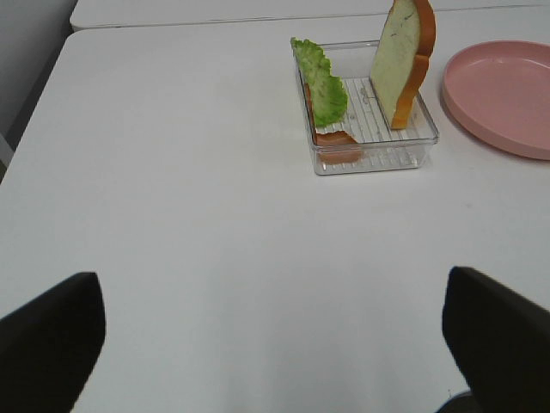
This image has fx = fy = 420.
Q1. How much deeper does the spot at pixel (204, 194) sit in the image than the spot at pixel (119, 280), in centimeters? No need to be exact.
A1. ~6 cm.

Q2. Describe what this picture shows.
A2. A white tabletop holds a clear container with a bread slice, a lettuce leaf and other sandwich fillings, next to a pink plate, with dark gripper fingers at the bottom corners.

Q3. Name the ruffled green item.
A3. A lettuce leaf

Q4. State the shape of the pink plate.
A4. Round

